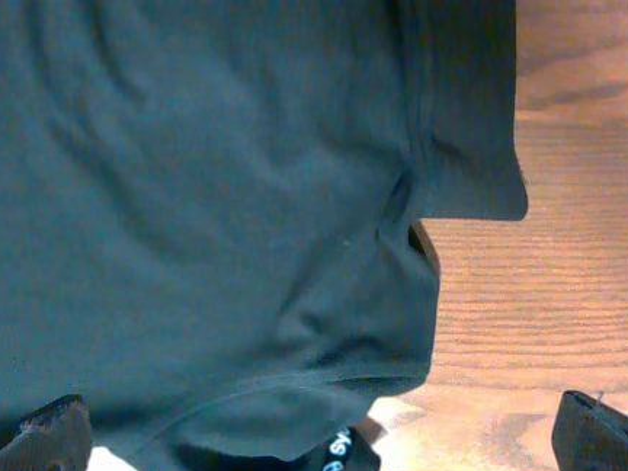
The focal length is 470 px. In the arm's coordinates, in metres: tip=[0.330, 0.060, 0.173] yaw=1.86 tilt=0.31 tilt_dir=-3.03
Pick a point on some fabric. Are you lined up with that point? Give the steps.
Fabric: pixel (156, 169)
Where the gripper would land: (301, 281)
Gap right in the picture ≈ -0.082 m
Gap up in the picture ≈ 0.064 m
Picture right, in the arm's axes = (cos(yaw), sin(yaw)) = (cos(1.86), sin(1.86)) = (-0.285, 0.958)
Picture up, in the arm's axes = (-sin(yaw), cos(yaw)) = (-0.958, -0.285)
Move = gap right * picture right + gap up * picture up = -0.082 * (-0.285, 0.958) + 0.064 * (-0.958, -0.285) = (-0.038, -0.097) m
New position = tip + move = (0.330, 0.060) + (-0.038, -0.097) = (0.292, -0.037) m
Distance to move = sqrt((-0.038)^2 + (-0.097)^2) = 0.104 m
Lined up (within 0.02 m)? 0.104 >= 0.02, so no
